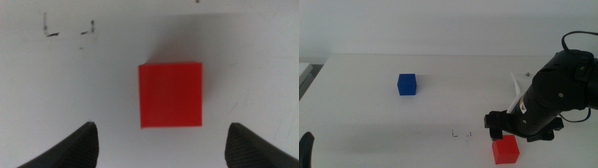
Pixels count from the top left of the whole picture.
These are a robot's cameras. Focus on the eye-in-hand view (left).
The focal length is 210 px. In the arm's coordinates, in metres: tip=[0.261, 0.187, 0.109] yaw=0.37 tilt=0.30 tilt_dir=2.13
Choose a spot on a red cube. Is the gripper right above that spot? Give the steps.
Red cube: pixel (171, 95)
Spot straight below the gripper: (160, 121)
Error right in the image ≈ 0.008 m
Error up in the image ≈ 0.021 m
Image right, in the arm's axes = (cos(yaw), sin(yaw)) = (cos(0.37), sin(0.37)) = (0.932, 0.362)
Image up, in the arm's axes = (-sin(yaw), cos(yaw)) = (-0.362, 0.932)
Move = error right · image right + error up · image up = 0.008 · (0.932, 0.362) + 0.021 · (-0.362, 0.932) = (0.000, 0.022) m
New position = tip + move = (0.261, 0.187) + (0.000, 0.022) = (0.261, 0.209) m
Length of the move = √(0.000² + 0.022²) = 0.022 m
Lined up (within 0.02 m)? 0.022 ≥ 0.02, so no
